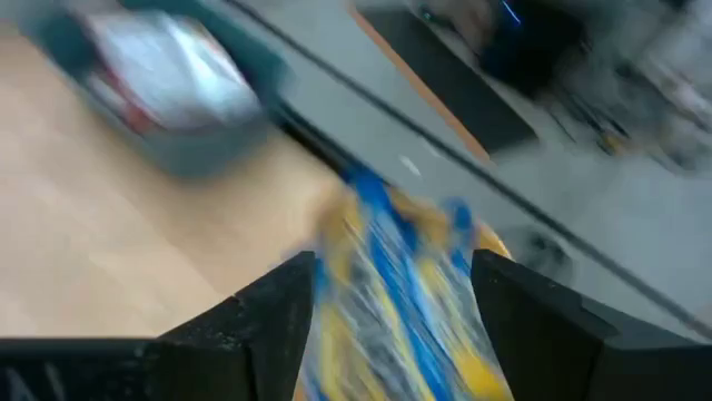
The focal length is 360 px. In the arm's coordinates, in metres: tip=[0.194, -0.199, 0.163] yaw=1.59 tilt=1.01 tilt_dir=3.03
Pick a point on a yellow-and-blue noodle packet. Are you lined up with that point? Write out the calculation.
Yellow-and-blue noodle packet: at (398, 346)
Where the gripper would land if it went straight down: (330, 363)
Error right in the image ≈ 0.039 m
Error up in the image ≈ 0.009 m
Image right, in the arm's axes = (cos(yaw), sin(yaw)) = (cos(1.59), sin(1.59)) = (-0.019, 1.000)
Image up, in the arm's axes = (-sin(yaw), cos(yaw)) = (-1.000, -0.019)
Move = error right * image right + error up * image up = 0.039 * (-0.019, 1.000) + 0.009 * (-1.000, -0.019) = (-0.010, 0.039) m
Target = tip + move = (0.194, -0.199) + (-0.010, 0.039) = (0.184, -0.160) m
Length of the move = sqrt((-0.010)^2 + 0.039^2) = 0.040 m
Lined up (within 0.02 m)? 0.040 >= 0.02, so no
